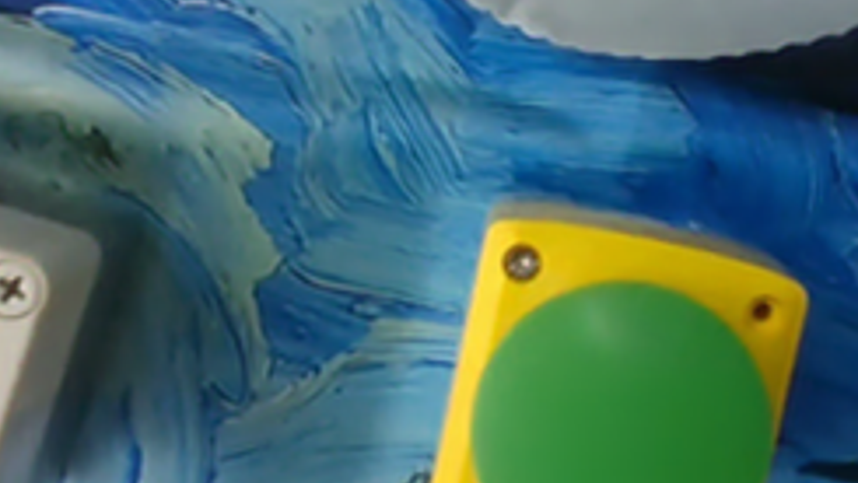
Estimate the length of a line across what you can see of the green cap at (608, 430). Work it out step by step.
True size ≈ 5.9 cm
Edge pixels: (474, 430), (772, 430)
Apparent size = 772 − 474 = 298 px
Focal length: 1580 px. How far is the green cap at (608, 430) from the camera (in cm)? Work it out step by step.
Distance from the camera = focal length × true size ÷ apparent size = 1580 × 5.9 ÷ 298 = 31.3 cm
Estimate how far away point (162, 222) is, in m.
0.39
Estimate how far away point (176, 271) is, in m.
0.39
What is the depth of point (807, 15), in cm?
38.2
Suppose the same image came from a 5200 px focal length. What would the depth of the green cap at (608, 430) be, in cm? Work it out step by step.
Distance from the camera = focal length × true size ÷ apparent size = 5200 × 5.9 ÷ 298 = 103.0 cm
